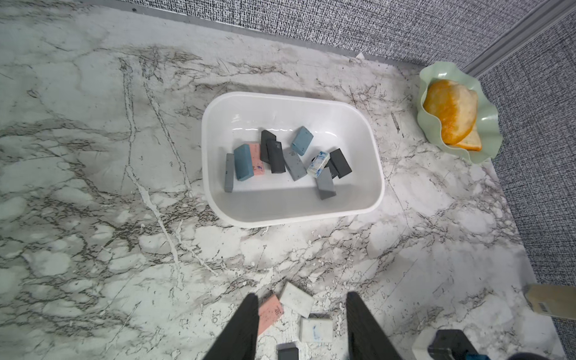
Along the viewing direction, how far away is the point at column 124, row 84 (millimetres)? Depth: 295 millimetres.
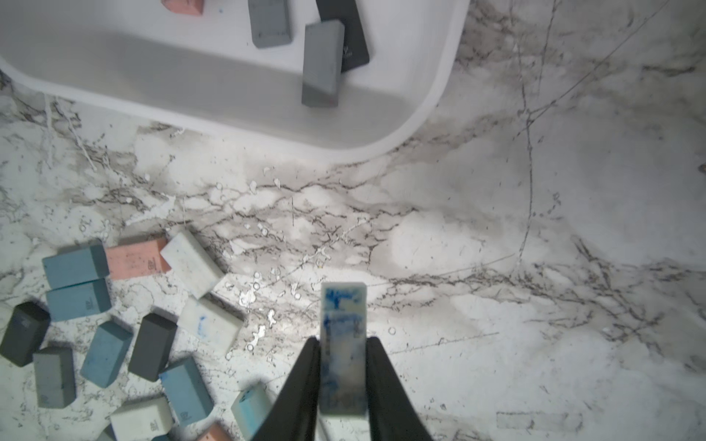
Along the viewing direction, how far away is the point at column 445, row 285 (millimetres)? Depth: 179 millimetres.
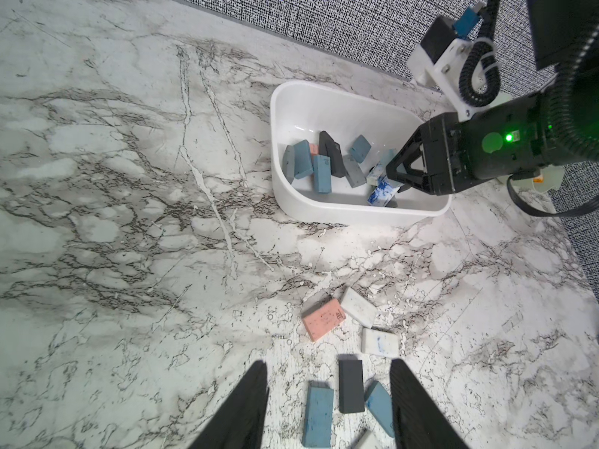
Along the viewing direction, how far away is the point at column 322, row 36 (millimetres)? Depth: 457 millimetres.
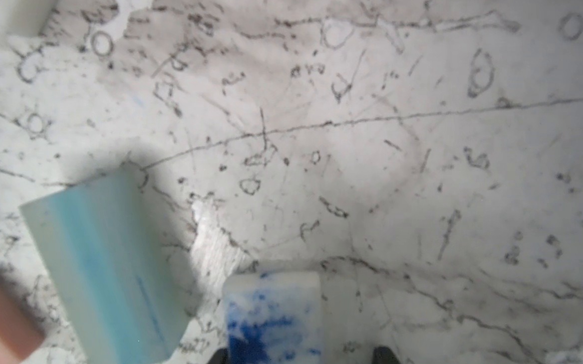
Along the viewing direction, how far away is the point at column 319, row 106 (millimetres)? Depth: 84 millimetres.
